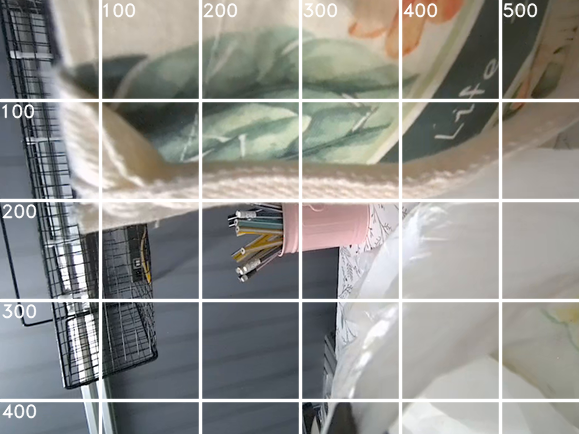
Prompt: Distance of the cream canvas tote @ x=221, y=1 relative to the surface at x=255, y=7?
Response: Approx. 0.7 cm

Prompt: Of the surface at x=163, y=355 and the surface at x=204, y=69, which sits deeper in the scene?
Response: The surface at x=163, y=355

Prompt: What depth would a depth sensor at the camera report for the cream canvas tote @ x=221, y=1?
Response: Approx. 7.4 cm

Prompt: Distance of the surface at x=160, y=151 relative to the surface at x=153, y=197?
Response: Approx. 1.1 cm

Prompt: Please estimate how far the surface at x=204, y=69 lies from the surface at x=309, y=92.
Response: Approx. 3.8 cm

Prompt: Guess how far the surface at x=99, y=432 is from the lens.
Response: Approx. 65.3 cm

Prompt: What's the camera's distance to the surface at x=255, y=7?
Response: Approx. 7.8 cm

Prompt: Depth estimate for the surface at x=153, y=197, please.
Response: Approx. 9.6 cm

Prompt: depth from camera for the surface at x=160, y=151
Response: Approx. 10.0 cm

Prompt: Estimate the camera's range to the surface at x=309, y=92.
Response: Approx. 11.5 cm

